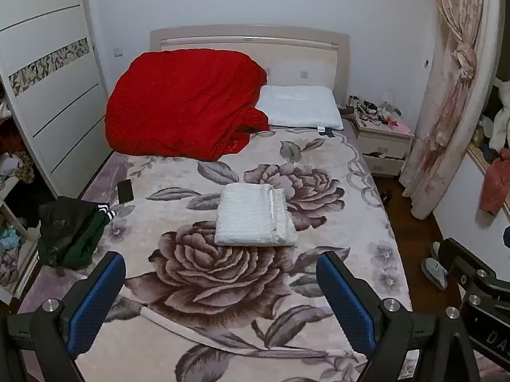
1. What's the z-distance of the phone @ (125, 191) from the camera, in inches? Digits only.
42.2
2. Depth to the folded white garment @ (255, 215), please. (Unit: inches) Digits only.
32.8
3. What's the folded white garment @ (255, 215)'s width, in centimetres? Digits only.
25.8
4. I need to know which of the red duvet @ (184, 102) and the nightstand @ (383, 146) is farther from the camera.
nightstand
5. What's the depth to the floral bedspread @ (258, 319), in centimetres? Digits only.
62.5
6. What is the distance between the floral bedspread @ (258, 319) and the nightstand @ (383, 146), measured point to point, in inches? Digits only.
58.9
